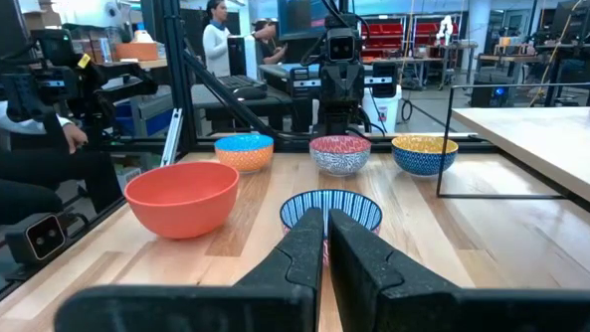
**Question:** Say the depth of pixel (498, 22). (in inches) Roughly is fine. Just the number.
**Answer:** 153

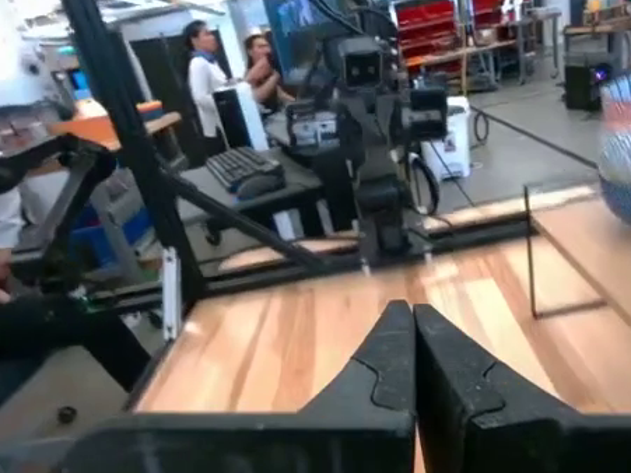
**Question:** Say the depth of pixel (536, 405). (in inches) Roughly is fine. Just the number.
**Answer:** 2

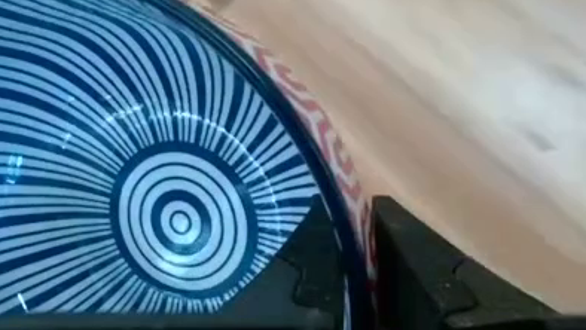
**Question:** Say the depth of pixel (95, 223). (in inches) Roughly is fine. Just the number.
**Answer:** 6

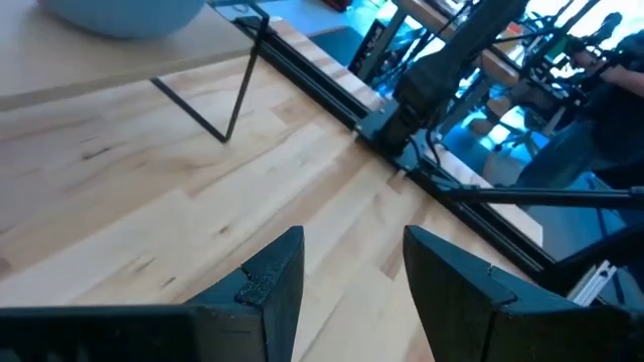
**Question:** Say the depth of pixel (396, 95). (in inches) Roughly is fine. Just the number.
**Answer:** 21

